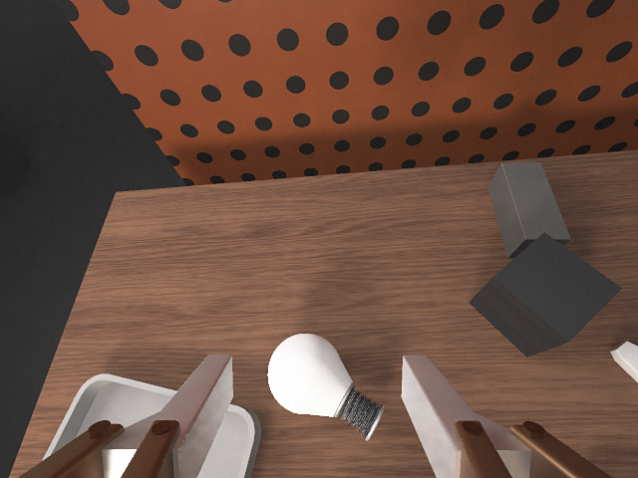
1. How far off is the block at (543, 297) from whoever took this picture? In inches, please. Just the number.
8.3
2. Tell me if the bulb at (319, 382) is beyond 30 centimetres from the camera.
Nope.
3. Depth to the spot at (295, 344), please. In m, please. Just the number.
0.220
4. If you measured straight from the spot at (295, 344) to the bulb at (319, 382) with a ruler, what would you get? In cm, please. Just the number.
3.0
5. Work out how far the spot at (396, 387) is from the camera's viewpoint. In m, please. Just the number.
0.244
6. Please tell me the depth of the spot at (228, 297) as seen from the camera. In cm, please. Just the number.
29.4
